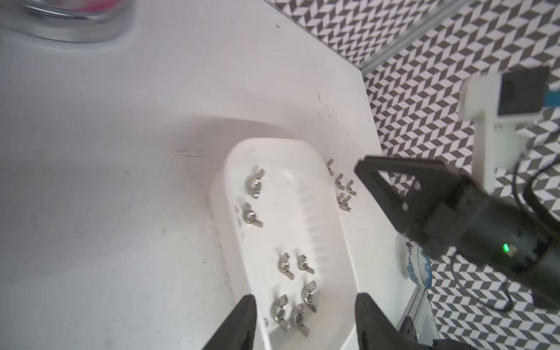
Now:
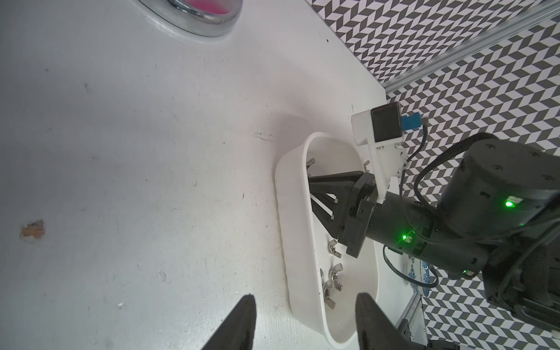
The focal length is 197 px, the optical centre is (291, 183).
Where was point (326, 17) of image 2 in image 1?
[276, 0]
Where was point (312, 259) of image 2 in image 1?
hidden
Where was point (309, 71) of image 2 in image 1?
[254, 64]
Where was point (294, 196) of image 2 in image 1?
[226, 222]
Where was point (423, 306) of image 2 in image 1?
[430, 296]
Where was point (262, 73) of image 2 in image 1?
[184, 76]
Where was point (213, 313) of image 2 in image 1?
out of view
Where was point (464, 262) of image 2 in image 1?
moved
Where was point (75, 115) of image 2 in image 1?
out of view
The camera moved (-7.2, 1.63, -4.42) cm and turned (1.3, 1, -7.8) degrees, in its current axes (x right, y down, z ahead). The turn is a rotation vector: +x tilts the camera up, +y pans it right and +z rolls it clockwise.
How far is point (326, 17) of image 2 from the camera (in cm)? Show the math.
Match in image 1: (276, 0)
Lens distortion: small, but non-square pixels can throw off triangulation
Depth by eye ≈ 43.6 cm
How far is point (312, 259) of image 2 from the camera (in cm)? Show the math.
Match in image 1: hidden, so can't triangulate
Depth by eye ≈ 20.7 cm
